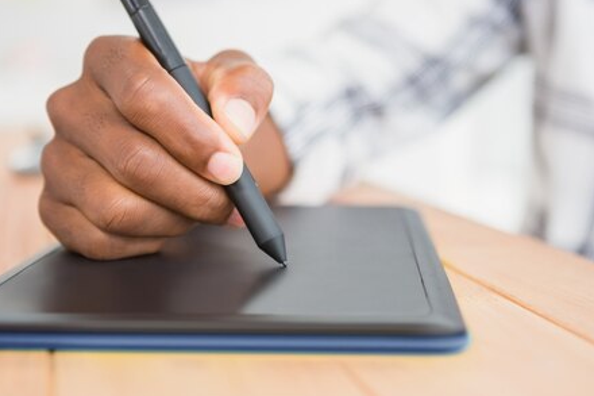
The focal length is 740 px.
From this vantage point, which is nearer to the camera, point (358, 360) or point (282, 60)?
point (358, 360)

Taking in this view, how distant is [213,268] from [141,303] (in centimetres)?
6

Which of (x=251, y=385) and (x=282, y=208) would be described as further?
(x=282, y=208)

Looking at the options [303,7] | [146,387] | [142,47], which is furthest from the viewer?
[303,7]

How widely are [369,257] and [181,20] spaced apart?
2.59 meters

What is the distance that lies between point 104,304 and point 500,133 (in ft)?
9.88

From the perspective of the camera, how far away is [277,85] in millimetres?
604

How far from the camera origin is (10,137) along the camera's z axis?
1003 mm

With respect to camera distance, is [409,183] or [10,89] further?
[409,183]

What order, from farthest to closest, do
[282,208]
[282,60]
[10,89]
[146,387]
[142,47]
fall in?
[10,89] → [282,60] → [282,208] → [142,47] → [146,387]

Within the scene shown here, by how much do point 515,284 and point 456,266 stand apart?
0.13 ft

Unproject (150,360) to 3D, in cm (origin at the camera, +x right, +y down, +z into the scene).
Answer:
(-5, 6, 28)

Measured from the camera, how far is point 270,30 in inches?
114

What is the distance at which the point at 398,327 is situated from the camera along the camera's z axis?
11.1 inches

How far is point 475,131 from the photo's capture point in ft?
10.2

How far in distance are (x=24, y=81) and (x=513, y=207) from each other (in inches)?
75.0

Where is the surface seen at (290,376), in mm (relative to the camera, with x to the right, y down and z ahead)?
(-2, 63, 266)

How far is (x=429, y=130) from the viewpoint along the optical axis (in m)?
0.77

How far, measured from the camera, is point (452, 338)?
0.28 meters

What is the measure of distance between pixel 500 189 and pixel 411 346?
2.88m

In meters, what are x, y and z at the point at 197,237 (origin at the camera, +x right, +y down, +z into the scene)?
(-0.06, 0.02, 0.43)

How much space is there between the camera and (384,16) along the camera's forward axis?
2.48ft

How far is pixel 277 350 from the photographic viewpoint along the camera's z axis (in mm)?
286
